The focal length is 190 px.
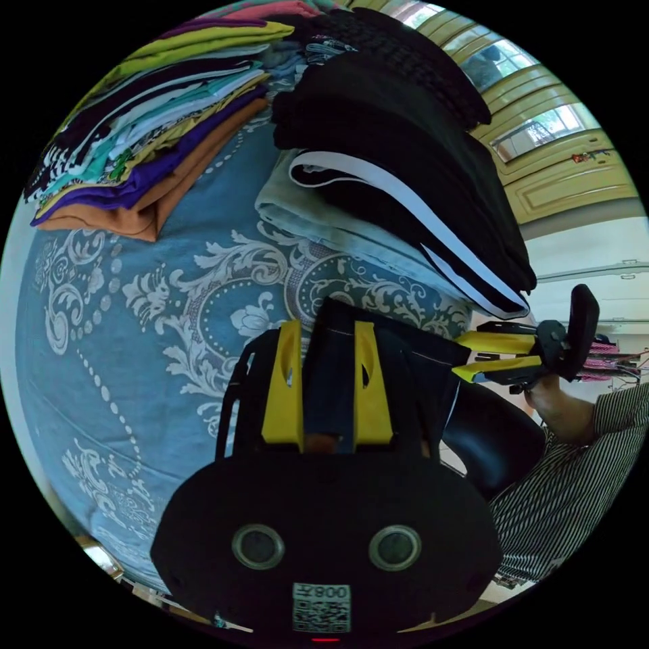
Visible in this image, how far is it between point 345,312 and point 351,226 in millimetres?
135

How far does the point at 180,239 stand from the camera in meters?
0.23

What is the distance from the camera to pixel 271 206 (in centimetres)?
21.9

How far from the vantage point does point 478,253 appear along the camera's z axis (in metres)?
0.22

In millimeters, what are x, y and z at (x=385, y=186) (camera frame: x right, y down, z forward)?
(66, -161, 171)

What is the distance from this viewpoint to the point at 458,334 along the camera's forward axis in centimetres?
40.0

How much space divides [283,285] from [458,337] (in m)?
0.41

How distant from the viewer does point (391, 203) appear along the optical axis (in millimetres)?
202

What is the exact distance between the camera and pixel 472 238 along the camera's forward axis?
0.664 ft

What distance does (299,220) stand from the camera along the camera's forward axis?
239 millimetres

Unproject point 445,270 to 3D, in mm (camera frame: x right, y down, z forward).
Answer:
(199, -100, 273)

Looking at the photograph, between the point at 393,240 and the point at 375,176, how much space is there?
0.12 metres

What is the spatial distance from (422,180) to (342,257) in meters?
0.18

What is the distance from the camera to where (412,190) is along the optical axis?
0.552 feet

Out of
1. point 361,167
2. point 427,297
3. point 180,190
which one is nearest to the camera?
point 361,167

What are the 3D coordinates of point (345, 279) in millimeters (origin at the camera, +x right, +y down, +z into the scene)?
(33, -87, 316)

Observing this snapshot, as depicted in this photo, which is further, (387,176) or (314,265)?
(314,265)

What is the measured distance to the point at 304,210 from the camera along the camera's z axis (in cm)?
22.2

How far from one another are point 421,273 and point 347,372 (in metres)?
0.22

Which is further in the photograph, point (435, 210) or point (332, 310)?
point (332, 310)

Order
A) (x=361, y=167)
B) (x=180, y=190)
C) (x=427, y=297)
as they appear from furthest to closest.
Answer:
1. (x=427, y=297)
2. (x=180, y=190)
3. (x=361, y=167)

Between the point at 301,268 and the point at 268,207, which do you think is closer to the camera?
the point at 268,207

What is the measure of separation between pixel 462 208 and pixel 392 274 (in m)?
0.18
